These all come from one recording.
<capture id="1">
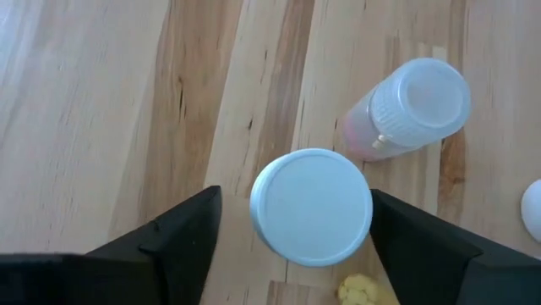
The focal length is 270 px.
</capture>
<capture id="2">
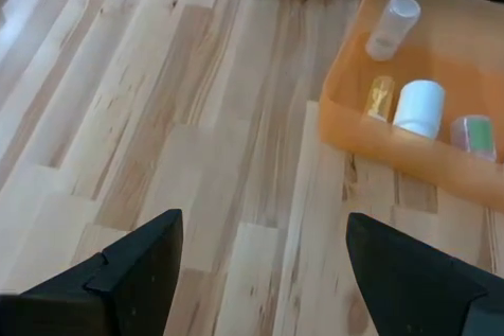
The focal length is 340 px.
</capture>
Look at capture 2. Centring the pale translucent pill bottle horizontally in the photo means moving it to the left.
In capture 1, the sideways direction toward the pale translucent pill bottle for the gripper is right.
